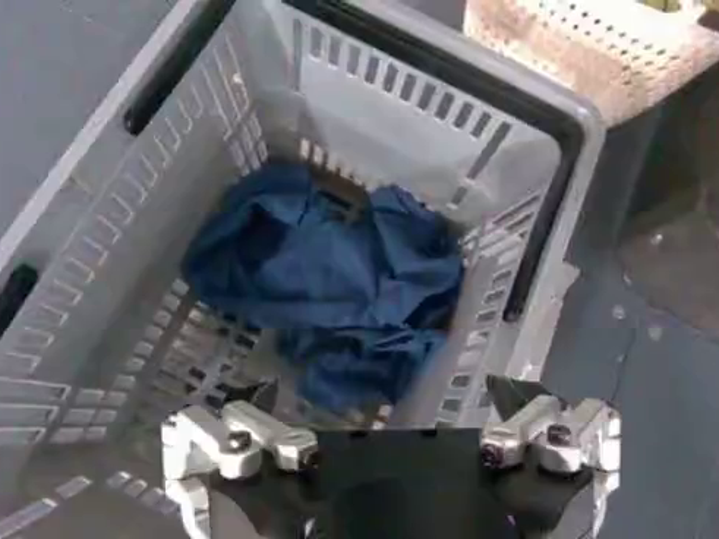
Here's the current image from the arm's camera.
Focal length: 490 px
### distance from camera to the surface at (x=268, y=361)? (Unit: centimeters) Roughly is fine. Spell it out.
Forty-nine centimetres.

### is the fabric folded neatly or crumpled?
It's crumpled in a loose heap.

### The surface at (x=204, y=185) — depth? (Unit: centimeters) Roughly is fine. Spell it out.
Forty-four centimetres.

### For this image, is the surface at (x=289, y=28) less than 20 centimetres away from the camera? (Y/N)
N.

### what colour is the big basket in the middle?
The big basket is light grey with some black trim.

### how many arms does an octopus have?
eight

### From where this photo was taken, how far away is the blue cloth near (x=322, y=277)? (Unit: centimeters) Roughly is fine. Spell it out.
Forty-seven centimetres.

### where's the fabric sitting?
inside the plastic basket

